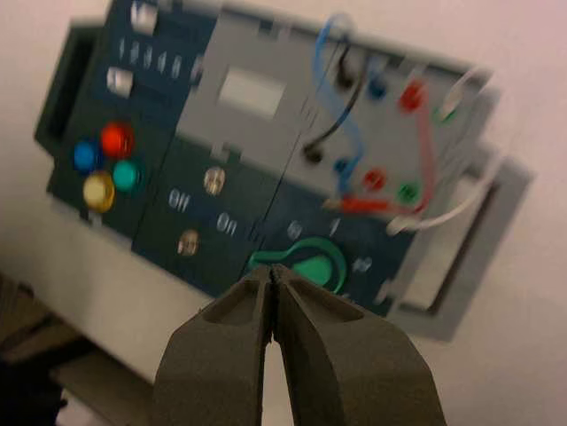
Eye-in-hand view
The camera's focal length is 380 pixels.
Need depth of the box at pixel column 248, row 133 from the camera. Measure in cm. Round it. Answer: 28 cm
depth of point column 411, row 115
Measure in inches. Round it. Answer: 10 in
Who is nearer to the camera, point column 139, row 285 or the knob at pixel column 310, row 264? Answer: the knob at pixel column 310, row 264
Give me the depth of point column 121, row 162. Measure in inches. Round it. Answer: 12 in
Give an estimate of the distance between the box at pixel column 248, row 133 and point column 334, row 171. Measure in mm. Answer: 70 mm
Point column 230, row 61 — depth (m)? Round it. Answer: 0.29 m
